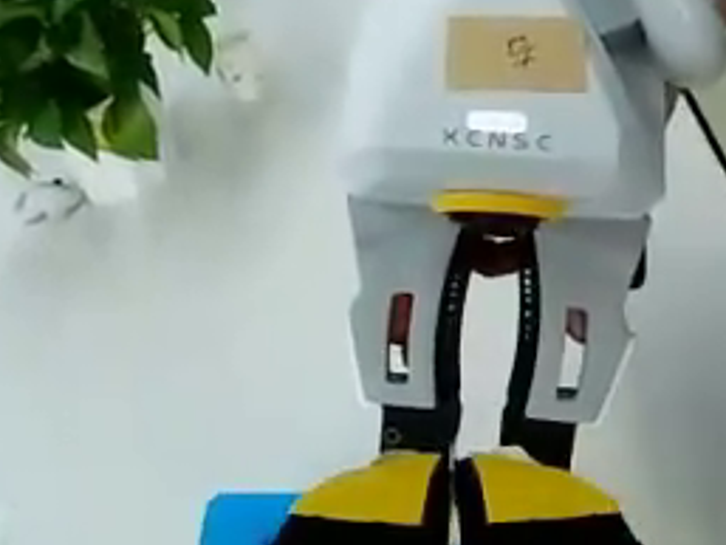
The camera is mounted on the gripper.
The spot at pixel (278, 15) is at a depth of 40.9 in.
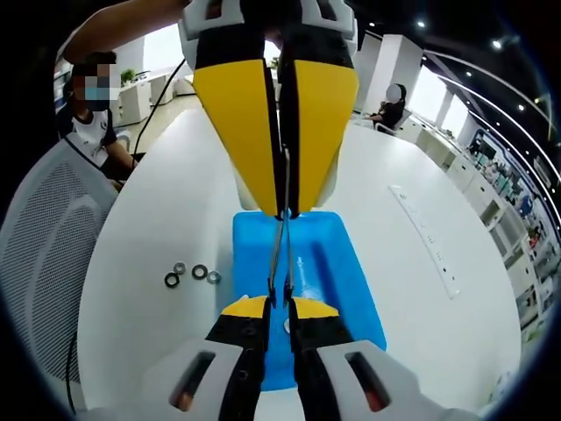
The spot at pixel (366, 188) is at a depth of 14.4 in.
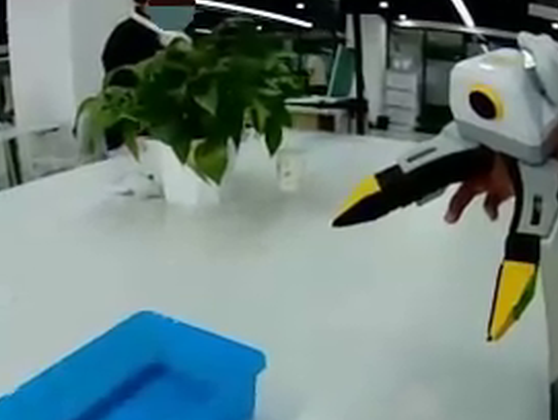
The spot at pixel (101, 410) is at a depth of 11.1 in.
